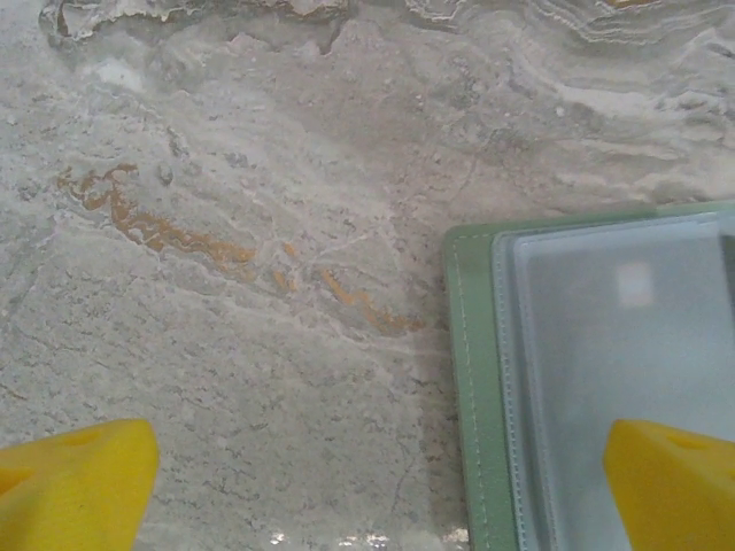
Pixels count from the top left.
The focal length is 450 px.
how far away is pixel column 43, row 423 from the camera in this shot -> 5.4 inches.
how far away is pixel column 650, row 91 from the camera in this shot -> 5.0 inches.
how far away is pixel column 172, row 455 from the camera in this shot -> 5.2 inches.
how far away is pixel column 365, row 448 from the camera in this shot -> 5.0 inches.
